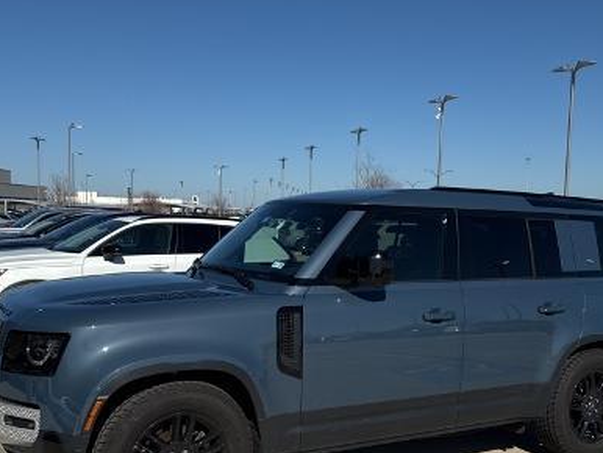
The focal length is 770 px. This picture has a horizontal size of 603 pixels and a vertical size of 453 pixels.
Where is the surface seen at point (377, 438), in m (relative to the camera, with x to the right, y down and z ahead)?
(0.46, 1.29, 4.63)

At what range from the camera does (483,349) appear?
498cm

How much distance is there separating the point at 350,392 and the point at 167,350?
45.1 inches

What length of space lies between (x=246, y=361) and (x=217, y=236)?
225 inches

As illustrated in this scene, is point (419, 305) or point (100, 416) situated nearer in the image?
point (100, 416)

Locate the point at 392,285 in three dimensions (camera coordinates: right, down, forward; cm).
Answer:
(56, 36, 473)

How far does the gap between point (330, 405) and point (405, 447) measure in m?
1.63

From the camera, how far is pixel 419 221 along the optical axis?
5004 mm

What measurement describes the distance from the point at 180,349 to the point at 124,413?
1.39 ft

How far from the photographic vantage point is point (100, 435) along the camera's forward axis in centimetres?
388

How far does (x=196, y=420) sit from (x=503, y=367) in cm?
217

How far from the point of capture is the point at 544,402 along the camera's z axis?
536 cm

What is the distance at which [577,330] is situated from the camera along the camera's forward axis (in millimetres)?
5442

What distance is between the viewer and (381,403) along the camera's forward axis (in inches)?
181

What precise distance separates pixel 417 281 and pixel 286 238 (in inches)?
34.8

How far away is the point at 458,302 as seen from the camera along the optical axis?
193 inches

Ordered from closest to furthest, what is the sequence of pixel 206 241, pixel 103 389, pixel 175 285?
pixel 103 389 < pixel 175 285 < pixel 206 241

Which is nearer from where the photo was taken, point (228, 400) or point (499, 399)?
point (228, 400)

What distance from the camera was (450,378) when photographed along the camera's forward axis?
4.85 meters

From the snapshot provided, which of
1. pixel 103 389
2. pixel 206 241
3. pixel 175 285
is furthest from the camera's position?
pixel 206 241

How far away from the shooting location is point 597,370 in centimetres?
563

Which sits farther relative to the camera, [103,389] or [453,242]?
[453,242]

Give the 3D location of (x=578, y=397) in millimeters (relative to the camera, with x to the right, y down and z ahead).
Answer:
(2036, 1255, 5565)
